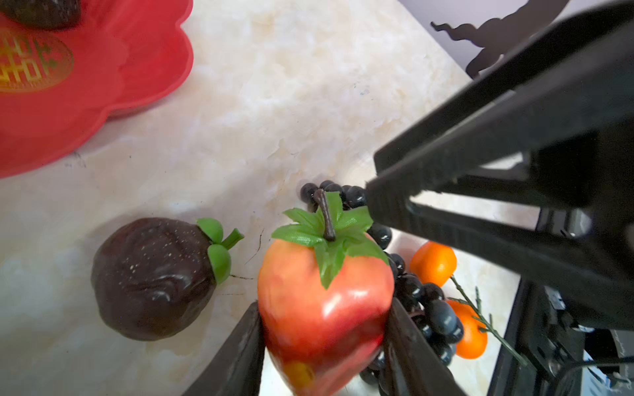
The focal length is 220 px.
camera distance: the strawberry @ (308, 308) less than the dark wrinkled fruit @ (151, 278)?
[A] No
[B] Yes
[B]

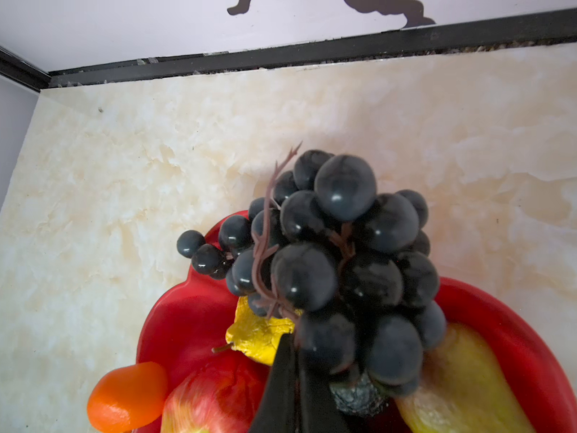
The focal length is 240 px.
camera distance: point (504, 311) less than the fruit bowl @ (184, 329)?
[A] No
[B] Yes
[B]

